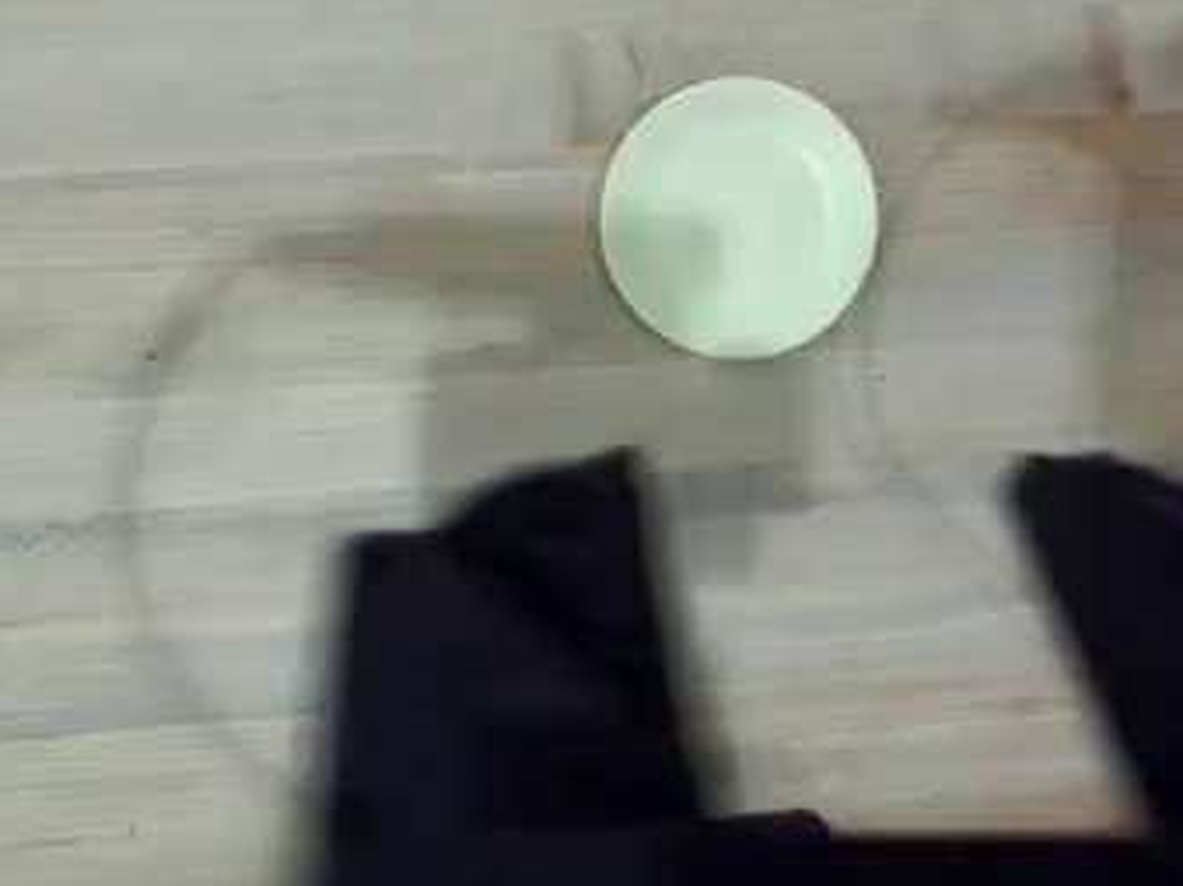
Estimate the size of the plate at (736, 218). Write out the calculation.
Actual size ≈ 11.8 cm
Edge pixels: (596, 218), (880, 218)
Apparent size = 880 − 596 = 284 px
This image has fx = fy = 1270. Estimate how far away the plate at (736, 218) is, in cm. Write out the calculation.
Distance from the camera = focal length × actual size / apparent size = 1270 × 11.8 / 284 = 52.8 cm
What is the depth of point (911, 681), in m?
0.55
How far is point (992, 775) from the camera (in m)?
0.55
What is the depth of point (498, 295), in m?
0.53
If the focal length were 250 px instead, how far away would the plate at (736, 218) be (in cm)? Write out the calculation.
Distance from the camera = focal length × actual size / apparent size = 250 × 11.8 / 284 = 10.4 cm
